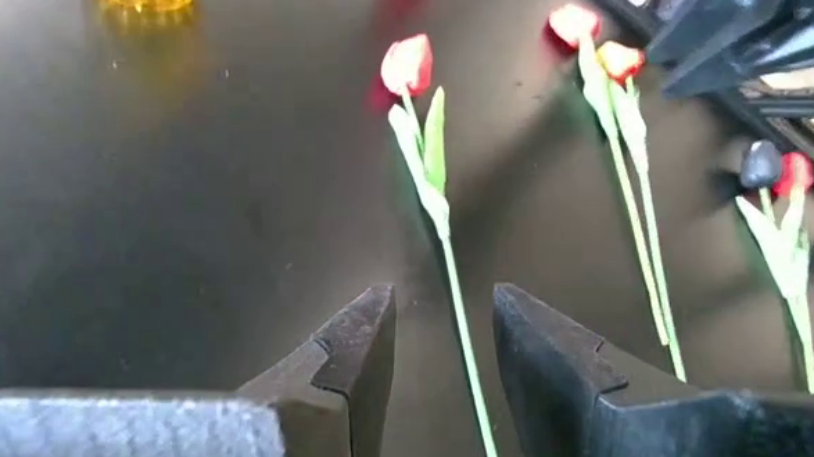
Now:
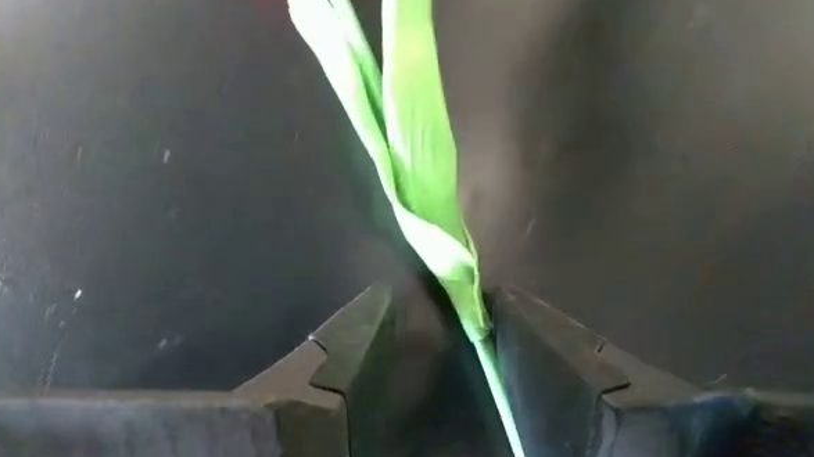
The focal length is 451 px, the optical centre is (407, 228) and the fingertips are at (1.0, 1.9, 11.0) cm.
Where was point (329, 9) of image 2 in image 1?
[407, 116]
